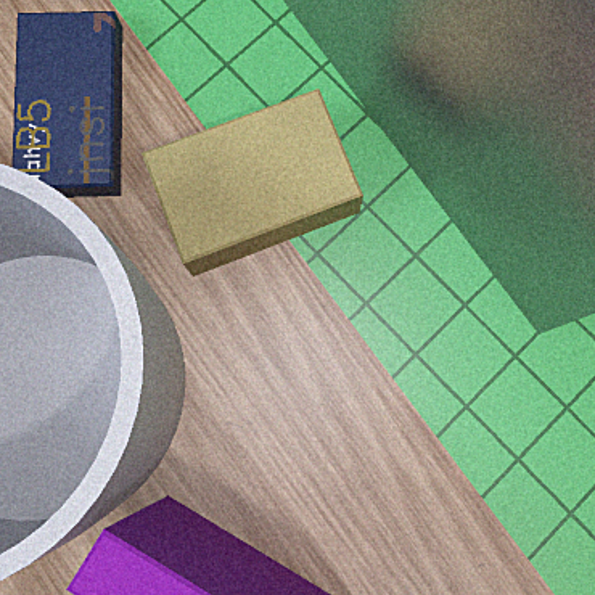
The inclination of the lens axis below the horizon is 82°.
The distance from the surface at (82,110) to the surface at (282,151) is 58 millimetres.
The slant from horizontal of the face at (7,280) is 0°.
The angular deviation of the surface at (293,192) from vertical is 90°.
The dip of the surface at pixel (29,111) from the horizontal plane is 0°.
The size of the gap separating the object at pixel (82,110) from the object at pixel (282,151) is 10 millimetres.
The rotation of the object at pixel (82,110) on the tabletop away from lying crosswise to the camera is 88°.
